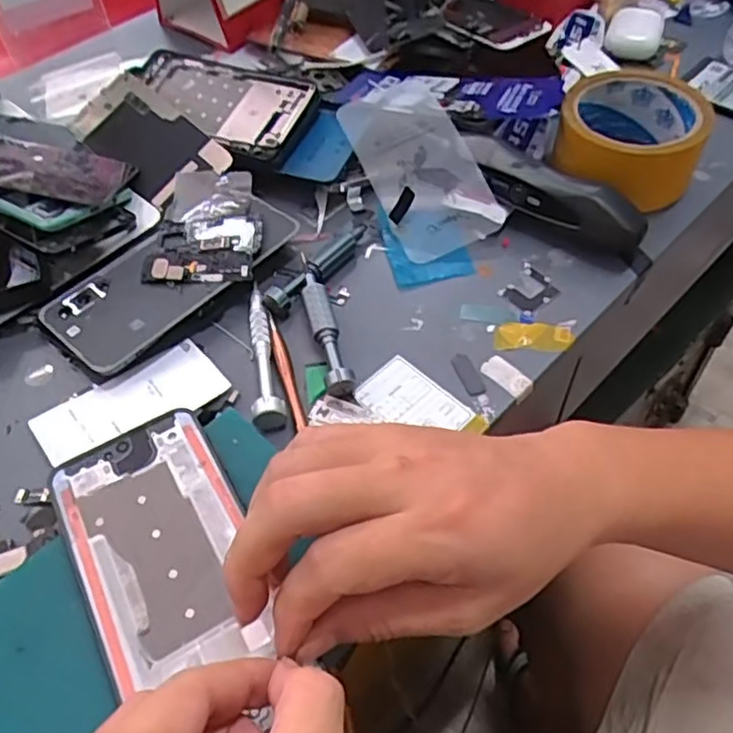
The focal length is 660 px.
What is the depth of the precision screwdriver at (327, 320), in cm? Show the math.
Opposite edges: (307, 260), (344, 398)
Physical span parallel to the image plane ≈ 8.5 cm
Span in the image = √((344 − 307)² + (398 − 260)²) = 143 px
Distance = focal length × physical span ÷ span in the image = 660 × 8.5 ÷ 143 = 39.2 cm
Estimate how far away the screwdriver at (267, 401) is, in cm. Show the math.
Opposite edges: (256, 284), (261, 431)
Physical span parallel to the image plane ≈ 8.6 cm
Span in the image = √((261 − 256)² + (431 − 284)²) = 147 px
Distance = focal length × physical span ÷ span in the image = 660 × 8.6 ÷ 147 = 38.6 cm
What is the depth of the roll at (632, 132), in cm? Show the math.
Opposite edges: (564, 98), (697, 164)
Physical span parallel to the image plane ≈ 10.4 cm
Span in the image = √((697 − 564)² + (164 − 98)²) = 148 px
Distance = focal length × physical span ÷ span in the image = 660 × 10.4 ÷ 148 = 46.4 cm
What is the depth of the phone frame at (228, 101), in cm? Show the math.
Opposite edges: (137, 73), (316, 114)
Physical span parallel to the image plane ≈ 14.0 cm
Span in the image = √((316 − 137)² + (114 − 73)²) = 184 px
Distance = focal length × physical span ÷ span in the image = 660 × 14.0 ÷ 184 = 50.2 cm
